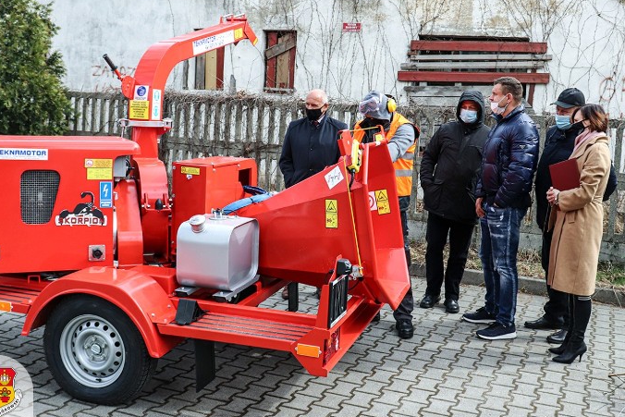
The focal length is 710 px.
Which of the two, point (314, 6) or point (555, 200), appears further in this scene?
point (314, 6)

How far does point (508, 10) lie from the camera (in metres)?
13.1

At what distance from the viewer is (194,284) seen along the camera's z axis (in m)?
4.66

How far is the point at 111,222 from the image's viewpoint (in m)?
4.74

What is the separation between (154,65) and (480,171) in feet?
9.47

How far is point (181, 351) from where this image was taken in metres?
5.51

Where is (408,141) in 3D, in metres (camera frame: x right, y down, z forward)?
(0.81, -0.57, 5.99)

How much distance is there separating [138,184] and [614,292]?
5.22m

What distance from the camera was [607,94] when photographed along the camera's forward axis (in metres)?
12.6

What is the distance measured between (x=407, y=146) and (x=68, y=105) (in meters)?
7.77

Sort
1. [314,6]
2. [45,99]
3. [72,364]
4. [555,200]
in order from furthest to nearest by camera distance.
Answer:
1. [314,6]
2. [45,99]
3. [555,200]
4. [72,364]

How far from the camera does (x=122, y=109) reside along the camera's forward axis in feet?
38.1

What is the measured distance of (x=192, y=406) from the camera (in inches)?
179

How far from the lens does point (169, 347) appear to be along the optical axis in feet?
14.5

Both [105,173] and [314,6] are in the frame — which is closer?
[105,173]

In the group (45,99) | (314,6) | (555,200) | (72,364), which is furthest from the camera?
(314,6)

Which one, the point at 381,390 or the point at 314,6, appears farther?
the point at 314,6

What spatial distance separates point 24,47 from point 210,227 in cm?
865

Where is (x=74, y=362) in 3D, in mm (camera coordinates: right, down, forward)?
(-1507, 977, 4543)

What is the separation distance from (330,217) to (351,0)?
33.6 ft

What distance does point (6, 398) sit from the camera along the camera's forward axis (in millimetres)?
4590

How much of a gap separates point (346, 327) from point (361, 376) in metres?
0.63

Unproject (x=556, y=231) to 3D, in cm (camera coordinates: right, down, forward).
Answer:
(194, 18, 563)
